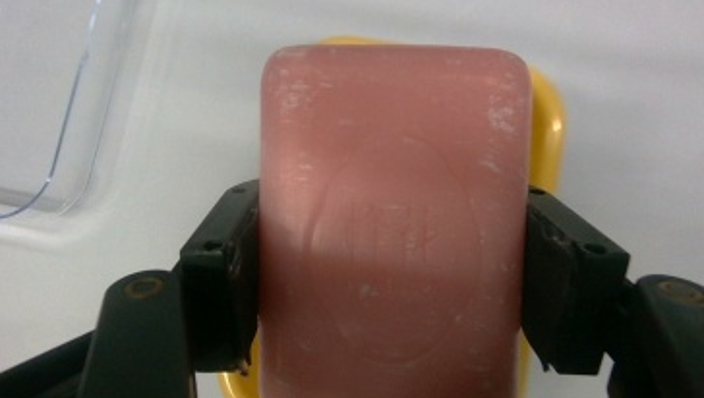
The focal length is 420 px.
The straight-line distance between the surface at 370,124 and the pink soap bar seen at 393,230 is 17mm.
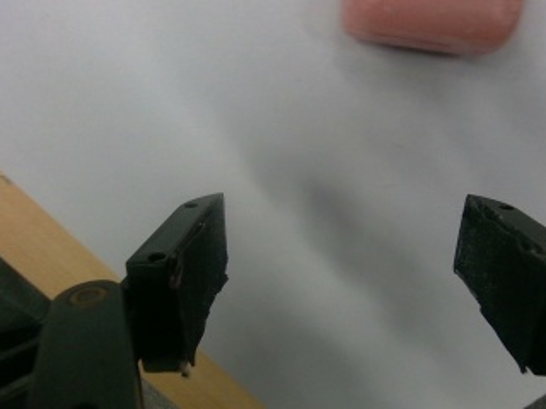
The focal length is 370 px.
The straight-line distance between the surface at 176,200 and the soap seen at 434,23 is 112mm.
